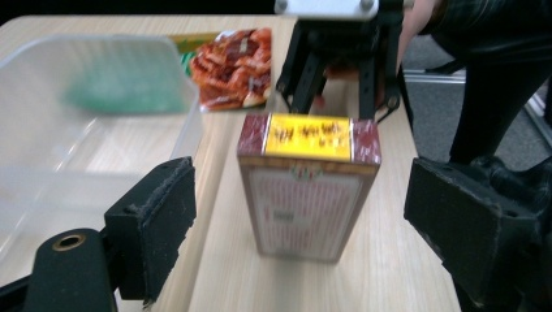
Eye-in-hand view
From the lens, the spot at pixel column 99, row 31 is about 42.1 cm away.
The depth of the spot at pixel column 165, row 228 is 7.4 cm.
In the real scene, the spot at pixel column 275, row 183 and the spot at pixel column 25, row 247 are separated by 21.9 cm, point to point.
